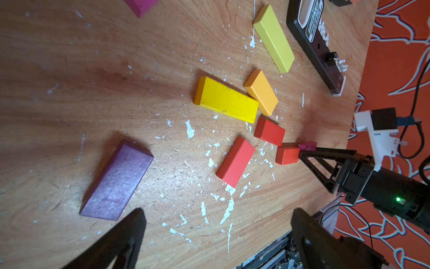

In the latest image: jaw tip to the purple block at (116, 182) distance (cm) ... 9
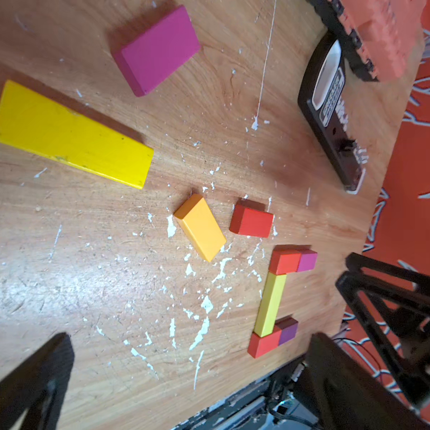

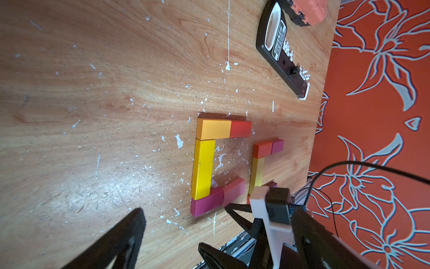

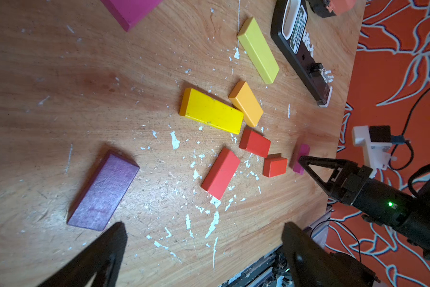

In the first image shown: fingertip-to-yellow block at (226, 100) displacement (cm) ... right by 1, then up by 4, then forward by 11
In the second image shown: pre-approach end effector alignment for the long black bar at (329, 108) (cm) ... right by 19, then up by 5
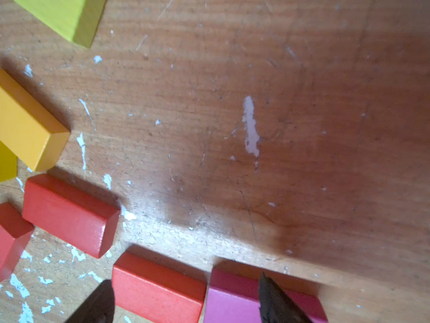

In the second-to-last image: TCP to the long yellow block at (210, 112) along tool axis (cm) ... 12
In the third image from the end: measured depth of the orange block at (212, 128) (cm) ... 23
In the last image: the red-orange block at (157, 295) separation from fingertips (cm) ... 4
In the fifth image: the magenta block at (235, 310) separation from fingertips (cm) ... 3
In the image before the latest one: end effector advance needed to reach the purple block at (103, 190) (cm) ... 4
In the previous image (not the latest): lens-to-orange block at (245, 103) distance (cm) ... 22
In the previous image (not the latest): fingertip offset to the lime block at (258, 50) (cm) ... right by 8, then up by 9, then forward by 19
